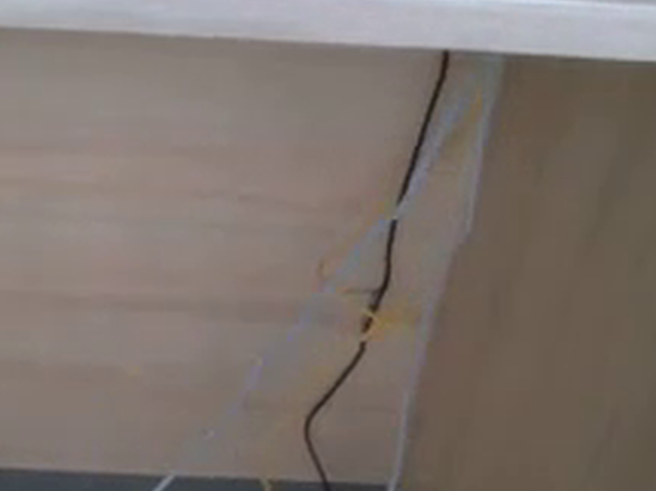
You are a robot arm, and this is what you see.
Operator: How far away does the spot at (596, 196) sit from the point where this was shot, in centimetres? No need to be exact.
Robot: 70 cm
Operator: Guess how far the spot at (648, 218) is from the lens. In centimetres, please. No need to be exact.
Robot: 61 cm
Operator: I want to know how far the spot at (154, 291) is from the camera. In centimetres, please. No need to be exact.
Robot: 110 cm
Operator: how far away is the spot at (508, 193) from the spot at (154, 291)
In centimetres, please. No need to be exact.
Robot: 42 cm
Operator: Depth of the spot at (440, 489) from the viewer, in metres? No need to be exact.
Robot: 1.05 m
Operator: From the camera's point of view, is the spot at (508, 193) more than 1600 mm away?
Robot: No
